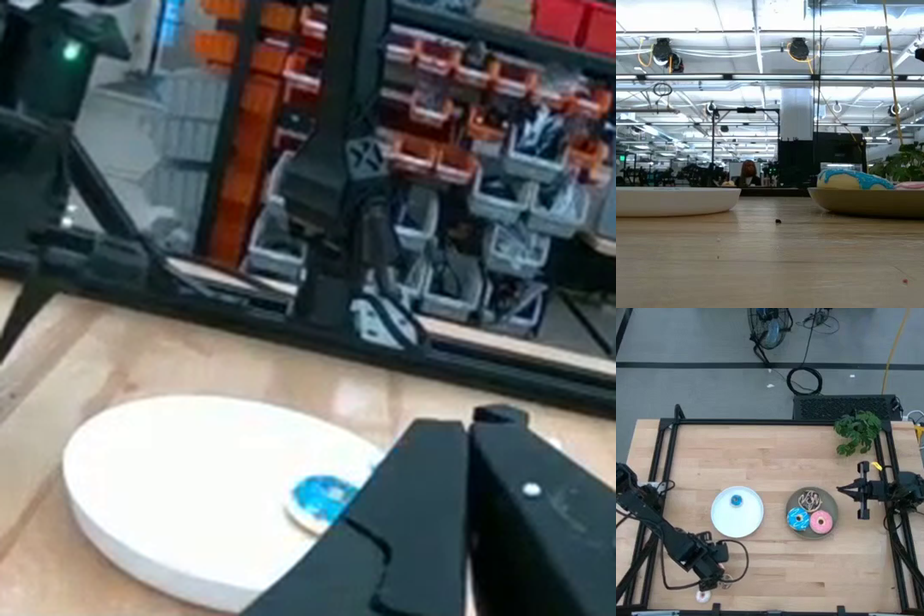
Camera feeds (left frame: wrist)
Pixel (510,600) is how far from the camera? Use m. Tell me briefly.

Looking through the camera, pixel (510,600) is about 0.081 metres away.

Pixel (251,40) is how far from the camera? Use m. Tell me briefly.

Looking through the camera, pixel (251,40) is about 2.598 metres away.

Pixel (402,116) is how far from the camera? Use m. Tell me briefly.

Looking through the camera, pixel (402,116) is about 2.237 metres away.

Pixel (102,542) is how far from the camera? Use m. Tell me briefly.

Looking through the camera, pixel (102,542) is about 0.414 metres away.

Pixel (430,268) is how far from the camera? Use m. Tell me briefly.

Looking through the camera, pixel (430,268) is about 2.227 metres away.

